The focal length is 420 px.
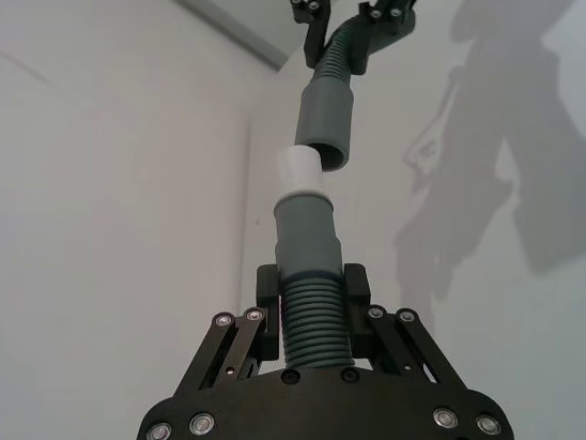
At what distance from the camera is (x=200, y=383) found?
11.1 cm

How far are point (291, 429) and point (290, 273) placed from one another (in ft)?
0.214

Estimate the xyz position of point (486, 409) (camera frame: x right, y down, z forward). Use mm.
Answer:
(44, 44, 95)

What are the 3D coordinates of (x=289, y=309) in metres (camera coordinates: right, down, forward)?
(-0.001, 0.031, 0.145)

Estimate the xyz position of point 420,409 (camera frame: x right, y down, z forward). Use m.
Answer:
(0.029, 0.044, 0.095)

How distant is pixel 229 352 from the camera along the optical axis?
124 millimetres

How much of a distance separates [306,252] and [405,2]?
5.50 inches

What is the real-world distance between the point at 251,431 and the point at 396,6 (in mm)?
201

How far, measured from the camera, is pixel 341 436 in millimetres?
90

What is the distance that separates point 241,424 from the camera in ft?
0.301

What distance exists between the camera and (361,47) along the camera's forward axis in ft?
0.706

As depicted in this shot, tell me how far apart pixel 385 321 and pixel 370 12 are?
6.18 inches

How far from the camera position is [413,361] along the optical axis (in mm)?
118

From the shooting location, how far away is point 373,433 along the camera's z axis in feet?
0.295

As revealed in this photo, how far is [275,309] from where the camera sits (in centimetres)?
14.4

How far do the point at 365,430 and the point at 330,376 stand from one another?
1.6 cm

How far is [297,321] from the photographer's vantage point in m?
0.141

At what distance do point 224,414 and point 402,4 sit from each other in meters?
0.200
